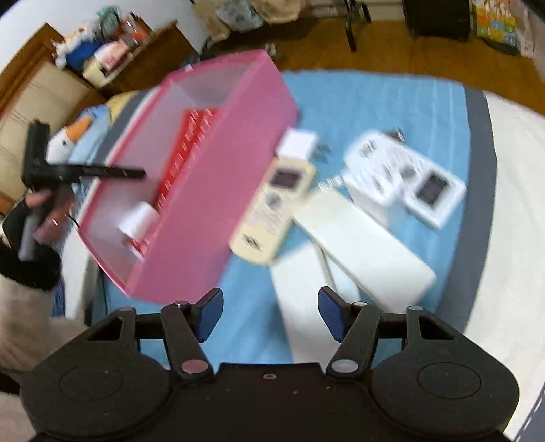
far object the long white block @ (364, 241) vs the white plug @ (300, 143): the white plug
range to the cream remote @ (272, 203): 27.0 centimeters
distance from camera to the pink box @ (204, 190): 22.3 centimeters
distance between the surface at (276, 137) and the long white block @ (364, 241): 16.0 centimeters
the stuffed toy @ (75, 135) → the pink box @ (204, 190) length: 78.1 centimeters
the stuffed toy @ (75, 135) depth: 62.6 centimeters
